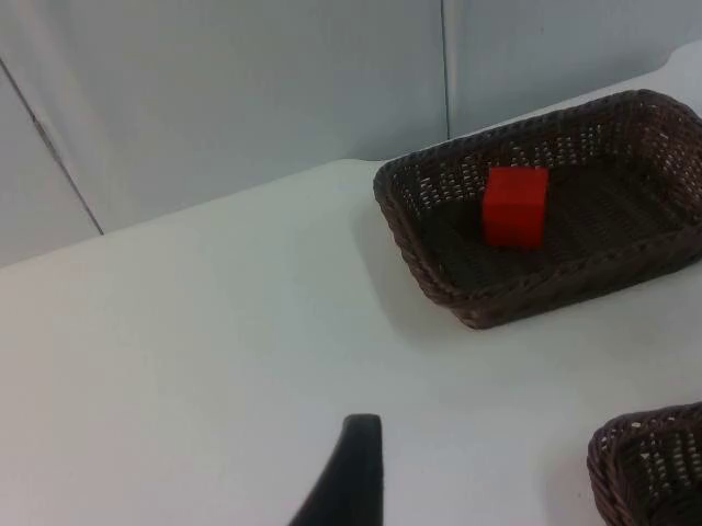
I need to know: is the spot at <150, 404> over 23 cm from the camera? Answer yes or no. Yes
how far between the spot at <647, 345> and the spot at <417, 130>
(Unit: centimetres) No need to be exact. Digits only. 35
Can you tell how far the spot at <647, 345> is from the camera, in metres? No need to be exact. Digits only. 0.53
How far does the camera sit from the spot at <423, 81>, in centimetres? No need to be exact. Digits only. 71
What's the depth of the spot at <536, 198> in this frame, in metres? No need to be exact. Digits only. 0.55
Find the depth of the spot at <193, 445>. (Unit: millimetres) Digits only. 523
